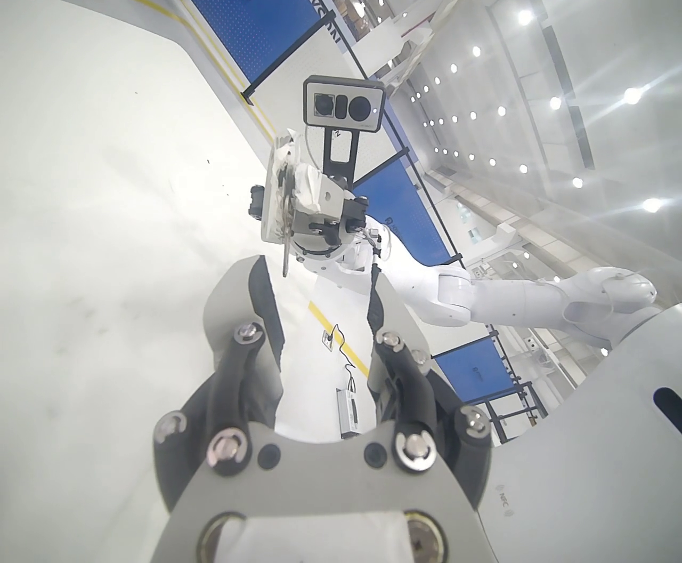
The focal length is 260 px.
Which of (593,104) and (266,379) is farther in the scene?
(593,104)

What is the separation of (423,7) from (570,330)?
6623 millimetres

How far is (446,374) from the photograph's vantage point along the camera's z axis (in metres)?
3.793

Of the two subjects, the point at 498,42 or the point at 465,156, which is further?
the point at 465,156

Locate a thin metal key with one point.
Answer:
(287,258)

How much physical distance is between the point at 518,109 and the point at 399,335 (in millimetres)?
6473

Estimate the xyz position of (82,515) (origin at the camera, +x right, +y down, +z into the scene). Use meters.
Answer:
(-0.158, 0.149, 0.140)

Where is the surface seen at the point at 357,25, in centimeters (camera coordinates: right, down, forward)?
(52.6, -511.3, 480.5)

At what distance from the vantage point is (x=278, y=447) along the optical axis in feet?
0.199

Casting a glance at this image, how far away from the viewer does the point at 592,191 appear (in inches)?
160.67

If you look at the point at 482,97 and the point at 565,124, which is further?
the point at 482,97

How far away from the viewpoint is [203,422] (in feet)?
0.227

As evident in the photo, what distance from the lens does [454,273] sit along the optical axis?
1.549 feet

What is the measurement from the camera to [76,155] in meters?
0.235

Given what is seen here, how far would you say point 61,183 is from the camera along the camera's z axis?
0.699ft

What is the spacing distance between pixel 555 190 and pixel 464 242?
1.917m

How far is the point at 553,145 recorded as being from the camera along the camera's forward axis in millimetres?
4301

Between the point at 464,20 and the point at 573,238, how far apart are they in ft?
15.376
